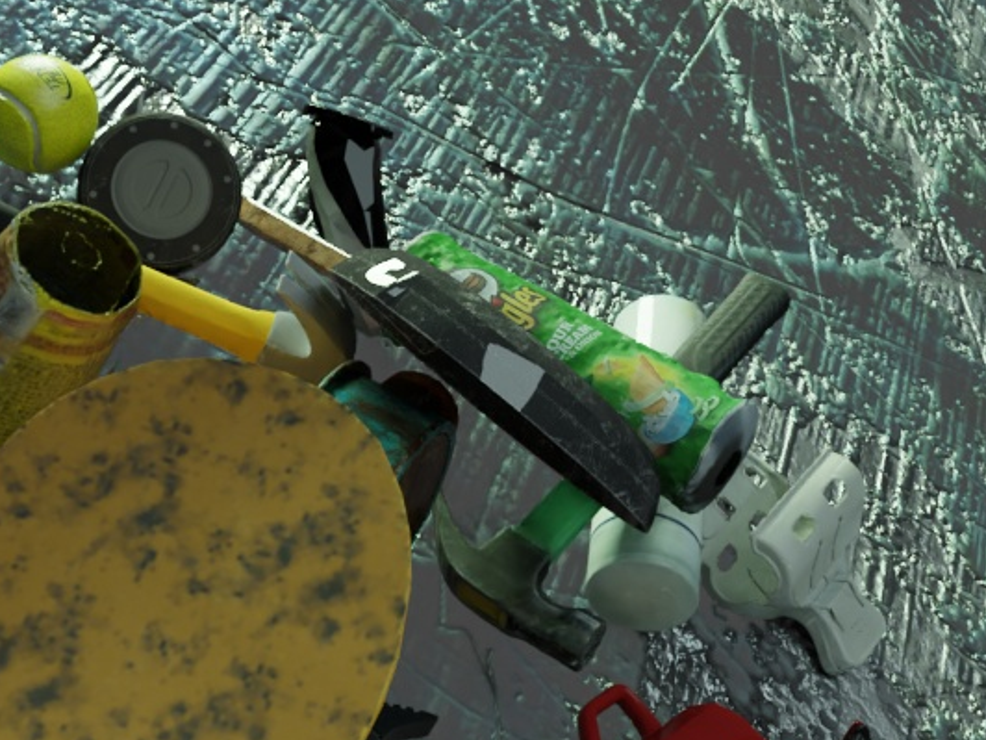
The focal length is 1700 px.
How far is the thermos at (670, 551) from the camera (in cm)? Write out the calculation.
Edges: (658, 294), (639, 632)
True size across the line of sight ≈ 20.8 cm
Apparent size = √((658 − 639)² + (632 − 294)²) = 339 px
Depth = focal length × true size ÷ apparent size = 1700 × 20.8 ÷ 339 = 104.3 cm
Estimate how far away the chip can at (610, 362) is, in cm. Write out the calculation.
Edges: (404, 246), (738, 467)
True size across the line of sight ≈ 22.6 cm
Apparent size = √((738 − 404)² + (467 − 246)²) = 400 px
Depth = focal length × true size ÷ apparent size = 1700 × 22.6 ÷ 400 = 96.0 cm
